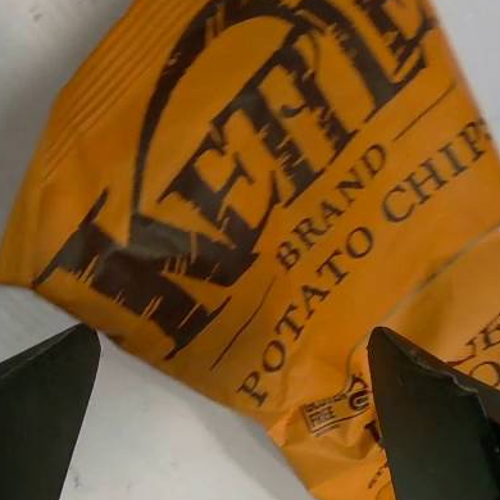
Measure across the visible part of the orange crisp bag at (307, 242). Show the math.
Physical size ≈ 14.2 cm
Edges: (199, 390), (449, 50)
Size in the image = √((449 − 199)² + (390 − 50)²) = 422 px
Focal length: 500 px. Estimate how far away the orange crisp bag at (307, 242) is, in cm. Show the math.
Depth = focal length × physical size ÷ size in the image = 500 × 14.2 ÷ 422 = 16.8 cm
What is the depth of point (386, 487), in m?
0.230
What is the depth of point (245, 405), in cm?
17.2
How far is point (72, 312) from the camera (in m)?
0.130
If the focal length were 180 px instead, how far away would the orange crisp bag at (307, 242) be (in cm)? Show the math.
Depth = focal length × physical size ÷ size in the image = 180 × 14.2 ÷ 422 = 6.1 cm
